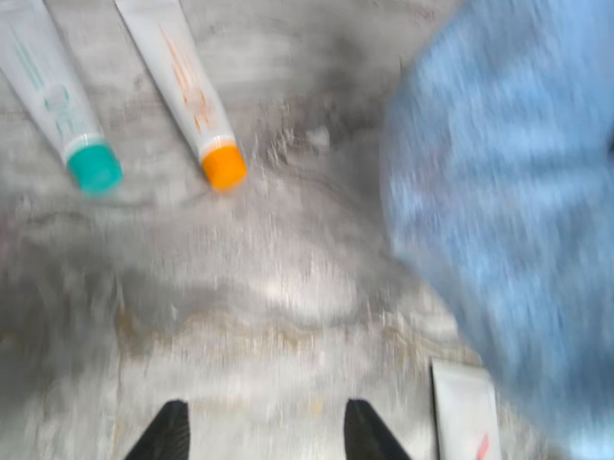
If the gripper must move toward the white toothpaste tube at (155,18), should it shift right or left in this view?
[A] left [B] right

[A] left

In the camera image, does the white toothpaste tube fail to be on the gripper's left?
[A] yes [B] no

[B] no

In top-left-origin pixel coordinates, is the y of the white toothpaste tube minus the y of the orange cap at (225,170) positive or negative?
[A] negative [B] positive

[A] negative

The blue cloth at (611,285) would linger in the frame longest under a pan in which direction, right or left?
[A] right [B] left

[A] right

